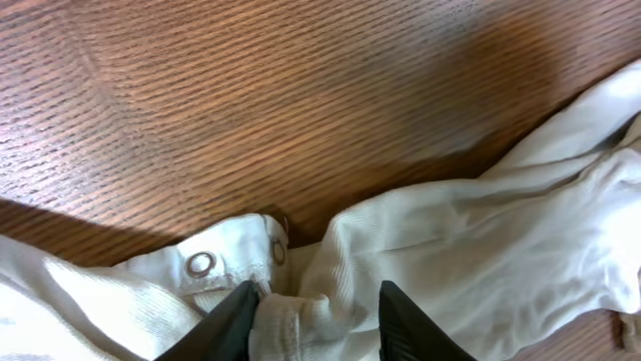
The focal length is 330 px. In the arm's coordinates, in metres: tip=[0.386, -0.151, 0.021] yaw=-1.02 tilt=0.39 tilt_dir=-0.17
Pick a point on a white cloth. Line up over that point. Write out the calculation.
White cloth: at (506, 247)
Spot straight below the gripper: (297, 256)
Offset right in the picture ~ 0.098 m
Offset up in the picture ~ -0.005 m (measured parallel to the ground, though from here the point appears above the landing spot)
Picture right, in the arm's axes = (cos(yaw), sin(yaw)) = (cos(-1.02), sin(-1.02)) = (0.523, -0.852)
Picture up, in the arm's axes = (-sin(yaw), cos(yaw)) = (0.852, 0.523)
Move = offset right * picture right + offset up * picture up = 0.098 * (0.523, -0.852) + (-0.005) * (0.852, 0.523) = (0.047, -0.086) m
Goal = tip + move = (0.386, -0.151) + (0.047, -0.086) = (0.433, -0.237) m
Distance to move = sqrt(0.047**2 + (-0.086)**2) = 0.098 m
Lined up to begin with (within 0.02 m)? 0.098 >= 0.02, so no
